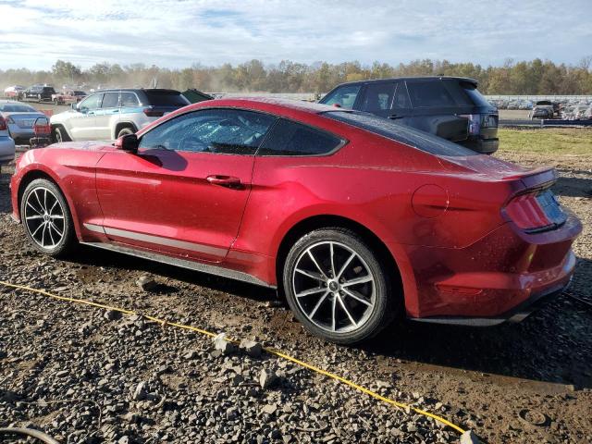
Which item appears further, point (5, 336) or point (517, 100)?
point (517, 100)

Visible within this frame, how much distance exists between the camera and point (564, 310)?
3.84m

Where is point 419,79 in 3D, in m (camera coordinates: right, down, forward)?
(2.00, -2.32, 8.30)

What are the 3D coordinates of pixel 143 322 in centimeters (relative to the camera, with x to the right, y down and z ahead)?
(-102, 67, 344)

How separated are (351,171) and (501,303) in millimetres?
1141

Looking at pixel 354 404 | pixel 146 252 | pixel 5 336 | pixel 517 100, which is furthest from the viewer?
pixel 517 100

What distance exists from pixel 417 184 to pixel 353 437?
4.59 ft

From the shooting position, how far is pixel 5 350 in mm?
3045

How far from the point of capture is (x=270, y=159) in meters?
3.44

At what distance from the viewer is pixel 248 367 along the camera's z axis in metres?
2.93

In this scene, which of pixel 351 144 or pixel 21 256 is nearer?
pixel 351 144

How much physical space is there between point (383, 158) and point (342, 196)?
1.14ft

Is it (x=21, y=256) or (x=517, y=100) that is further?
(x=517, y=100)

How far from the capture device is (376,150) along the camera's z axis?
3174 mm

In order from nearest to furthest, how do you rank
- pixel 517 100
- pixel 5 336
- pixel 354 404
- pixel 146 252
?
pixel 354 404
pixel 5 336
pixel 146 252
pixel 517 100

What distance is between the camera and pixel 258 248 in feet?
11.3

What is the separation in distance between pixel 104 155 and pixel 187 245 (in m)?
1.17

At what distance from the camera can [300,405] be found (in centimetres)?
260

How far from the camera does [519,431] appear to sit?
2.45 metres

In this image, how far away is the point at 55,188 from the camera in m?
4.51

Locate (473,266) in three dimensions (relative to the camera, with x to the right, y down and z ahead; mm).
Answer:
(975, 247, 2820)

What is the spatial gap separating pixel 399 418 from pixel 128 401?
1351 millimetres

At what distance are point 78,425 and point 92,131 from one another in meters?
12.0
